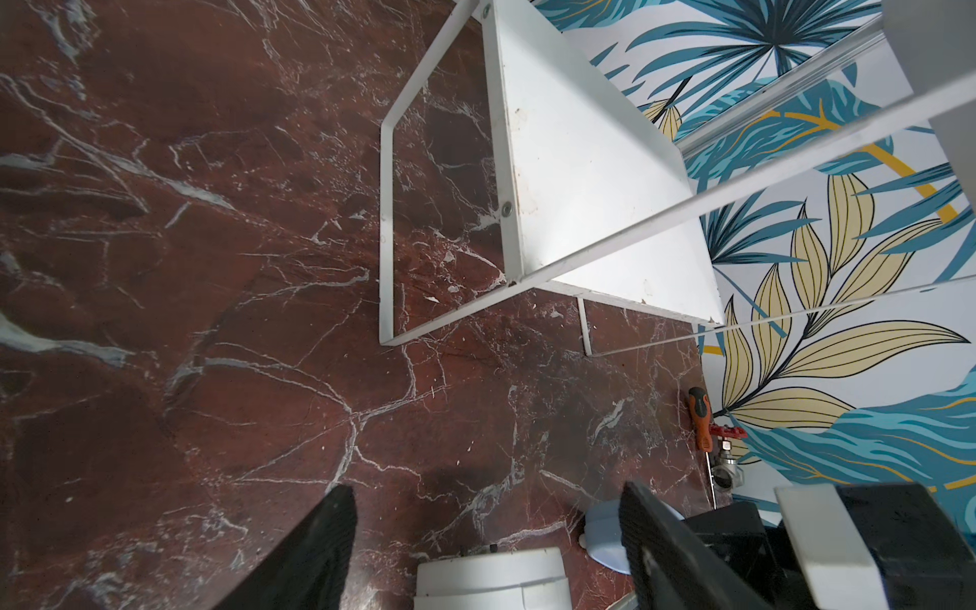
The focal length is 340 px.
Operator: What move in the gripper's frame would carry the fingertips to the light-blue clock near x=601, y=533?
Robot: 11.3 centimeters right / 25.5 centimeters down / 14.3 centimeters forward
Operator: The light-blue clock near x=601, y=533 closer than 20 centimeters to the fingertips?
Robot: no
